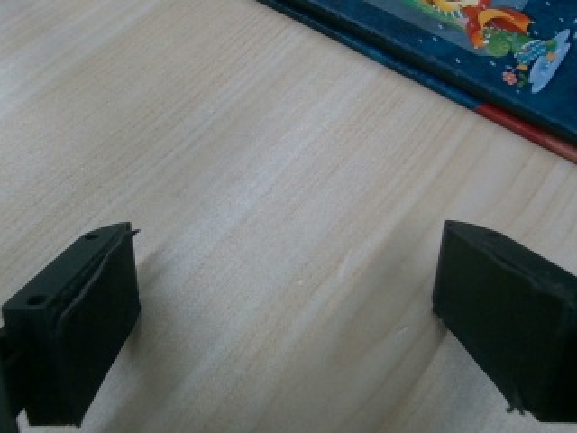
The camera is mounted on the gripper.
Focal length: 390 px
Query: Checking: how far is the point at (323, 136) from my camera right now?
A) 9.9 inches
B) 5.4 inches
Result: B
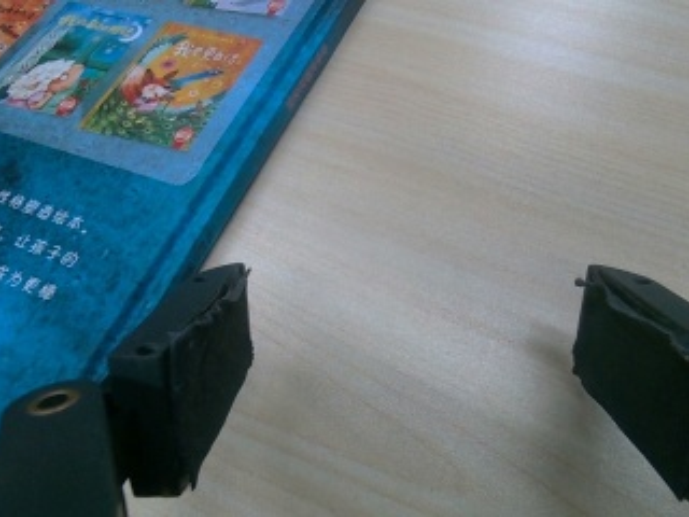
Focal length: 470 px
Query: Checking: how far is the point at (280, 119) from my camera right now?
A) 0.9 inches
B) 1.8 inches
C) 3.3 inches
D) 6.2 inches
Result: D
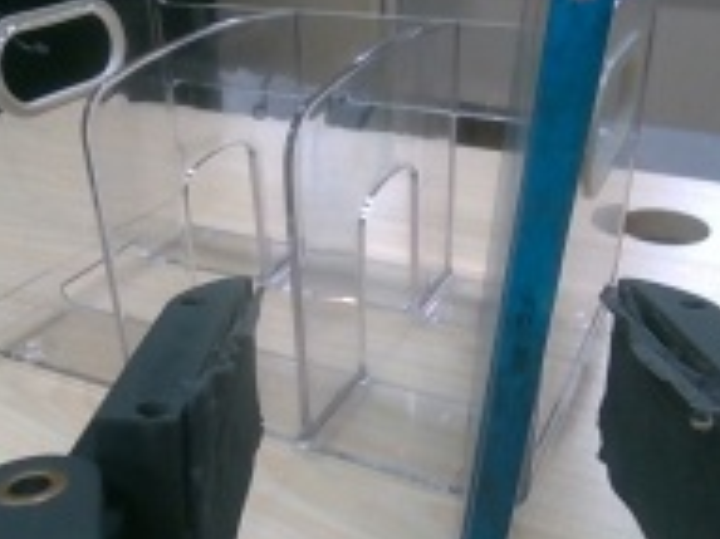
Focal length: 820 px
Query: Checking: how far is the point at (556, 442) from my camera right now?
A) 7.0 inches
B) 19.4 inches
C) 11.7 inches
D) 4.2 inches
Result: C
